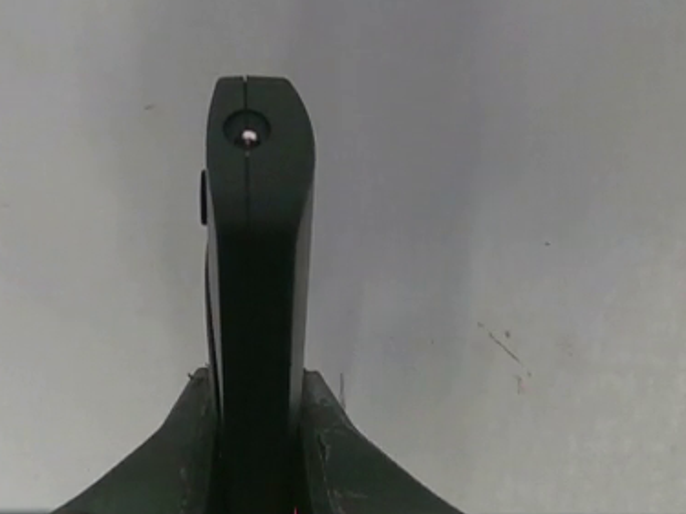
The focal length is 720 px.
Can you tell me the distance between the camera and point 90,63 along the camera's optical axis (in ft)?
0.546

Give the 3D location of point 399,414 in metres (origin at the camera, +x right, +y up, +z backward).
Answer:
(0.013, -0.037, -0.168)

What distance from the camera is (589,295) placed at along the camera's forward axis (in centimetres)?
14.9

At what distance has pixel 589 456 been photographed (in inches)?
6.21

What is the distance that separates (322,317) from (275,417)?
0.073 meters

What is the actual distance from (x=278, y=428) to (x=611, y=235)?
0.083 meters

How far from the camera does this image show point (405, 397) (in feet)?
0.546

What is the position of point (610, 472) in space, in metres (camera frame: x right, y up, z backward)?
(0.057, -0.047, -0.158)

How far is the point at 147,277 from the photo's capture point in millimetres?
178

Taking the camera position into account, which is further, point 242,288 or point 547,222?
point 547,222

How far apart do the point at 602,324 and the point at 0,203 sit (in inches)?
5.96

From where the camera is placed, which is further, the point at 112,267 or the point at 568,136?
the point at 112,267

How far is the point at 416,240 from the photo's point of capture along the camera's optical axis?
15.6 centimetres

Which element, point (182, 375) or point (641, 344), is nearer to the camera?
point (641, 344)

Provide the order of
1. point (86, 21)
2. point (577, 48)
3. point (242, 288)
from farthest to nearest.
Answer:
point (86, 21) → point (577, 48) → point (242, 288)

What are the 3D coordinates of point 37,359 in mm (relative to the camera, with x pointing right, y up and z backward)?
(-87, -29, -196)

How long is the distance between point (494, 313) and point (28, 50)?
0.417 ft

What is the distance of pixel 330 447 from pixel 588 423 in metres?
0.076

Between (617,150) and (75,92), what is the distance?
121mm

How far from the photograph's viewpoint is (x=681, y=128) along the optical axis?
13.7 cm

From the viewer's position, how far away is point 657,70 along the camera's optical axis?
0.135m

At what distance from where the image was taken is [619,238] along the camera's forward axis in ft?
0.474

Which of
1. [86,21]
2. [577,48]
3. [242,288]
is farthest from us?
[86,21]
